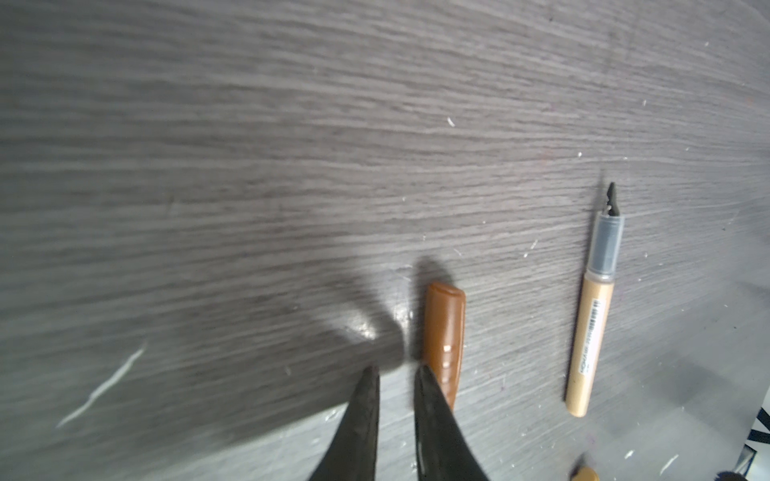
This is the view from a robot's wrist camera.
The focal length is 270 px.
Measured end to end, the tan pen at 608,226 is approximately 12.1 cm.
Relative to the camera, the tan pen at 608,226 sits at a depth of 12.1 cm.
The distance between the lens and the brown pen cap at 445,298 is 8.8 cm.
